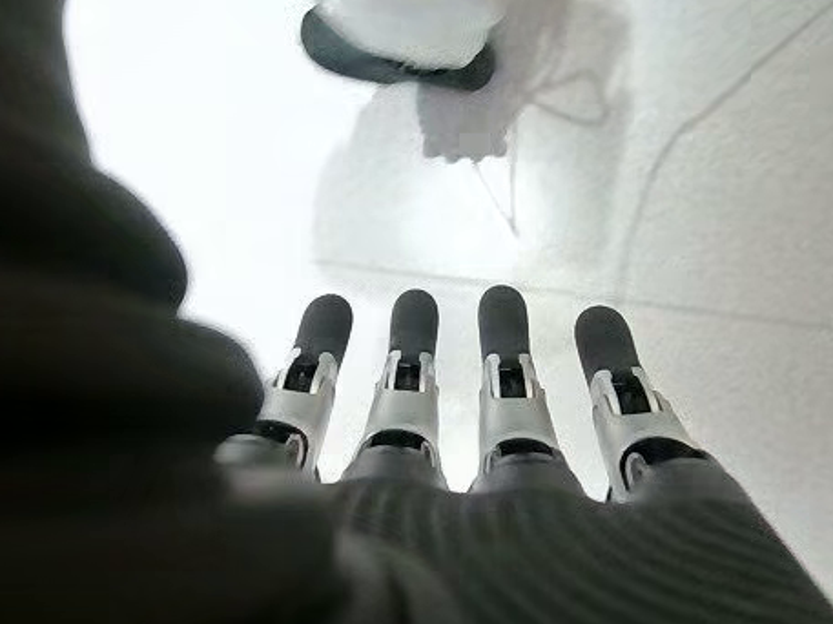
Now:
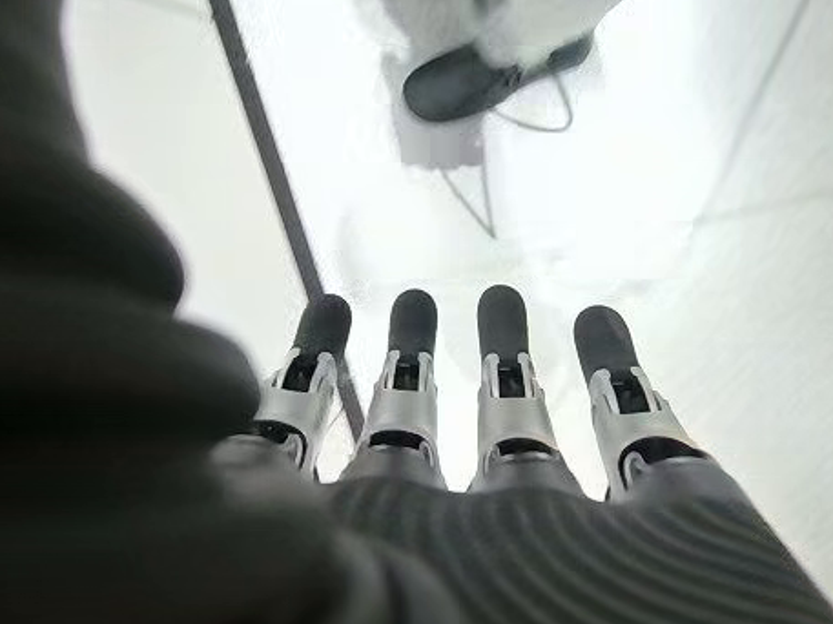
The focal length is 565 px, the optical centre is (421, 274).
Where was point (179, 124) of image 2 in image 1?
out of view
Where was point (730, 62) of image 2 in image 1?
[406, 139]
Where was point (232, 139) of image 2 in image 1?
out of view
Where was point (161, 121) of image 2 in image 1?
out of view
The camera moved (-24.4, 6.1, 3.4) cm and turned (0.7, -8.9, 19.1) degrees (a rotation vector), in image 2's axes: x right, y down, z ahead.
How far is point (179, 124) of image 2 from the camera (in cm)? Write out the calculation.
In image 1: out of view, so can't triangulate
Estimated depth ≈ 43.1 cm
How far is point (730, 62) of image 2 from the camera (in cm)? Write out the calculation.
In image 1: (406, 139)
Lens distortion: too large to triangulate
Estimated depth ≈ 51.5 cm
